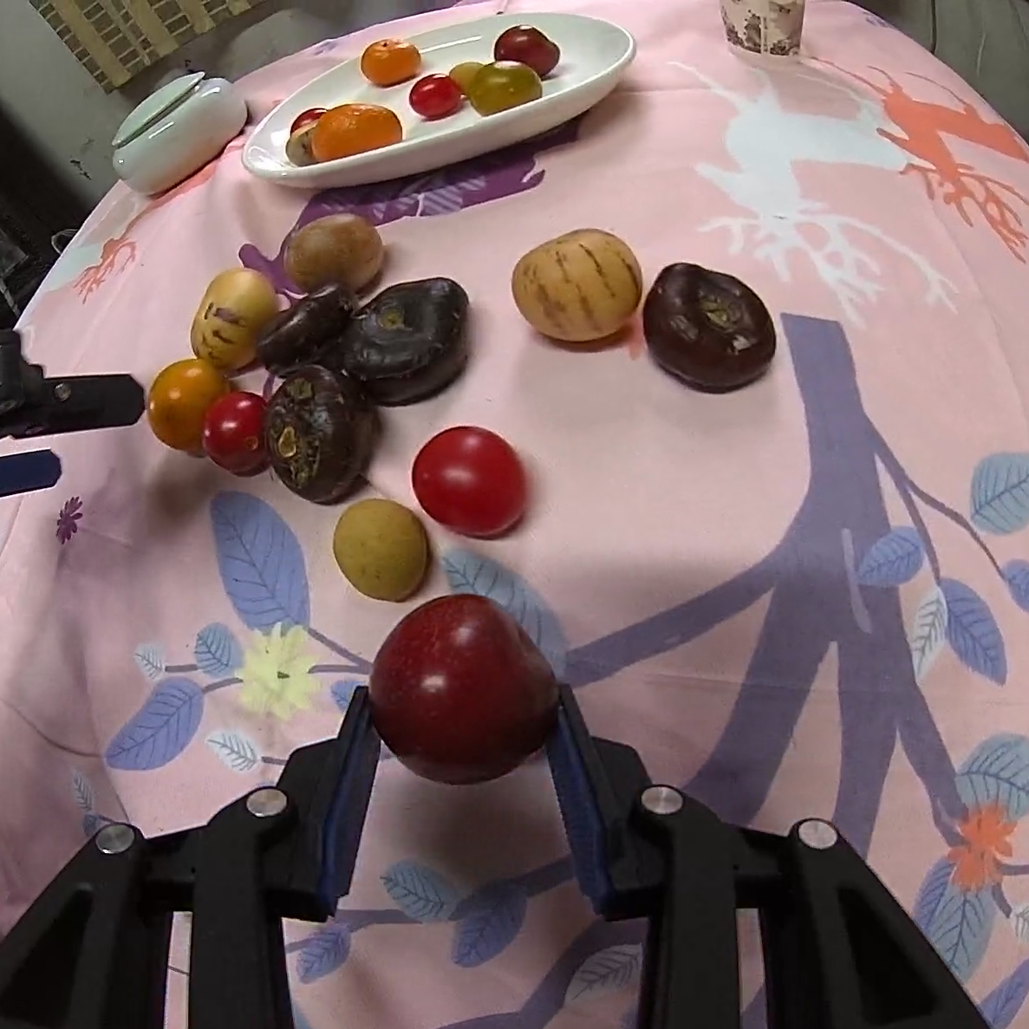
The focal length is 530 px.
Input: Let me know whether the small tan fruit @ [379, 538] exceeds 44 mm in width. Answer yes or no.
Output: No
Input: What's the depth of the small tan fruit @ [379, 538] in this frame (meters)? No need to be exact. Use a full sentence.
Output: Seen from the camera, the small tan fruit @ [379, 538] lies at a depth of 0.14 m.
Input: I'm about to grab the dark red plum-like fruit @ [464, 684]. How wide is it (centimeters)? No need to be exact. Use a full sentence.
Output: The width across the dark red plum-like fruit @ [464, 684] works out to 4 cm.
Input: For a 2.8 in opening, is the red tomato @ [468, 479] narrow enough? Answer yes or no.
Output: Yes
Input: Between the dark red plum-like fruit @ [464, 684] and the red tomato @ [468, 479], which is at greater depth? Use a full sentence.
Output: Of the dark red plum-like fruit @ [464, 684] and the red tomato @ [468, 479], the one with the larger depth is the red tomato.
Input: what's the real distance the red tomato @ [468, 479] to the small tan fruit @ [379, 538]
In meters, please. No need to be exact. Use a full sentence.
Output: In the real scene, the red tomato @ [468, 479] and the small tan fruit @ [379, 538] are separated by 0.03 m, point to point.
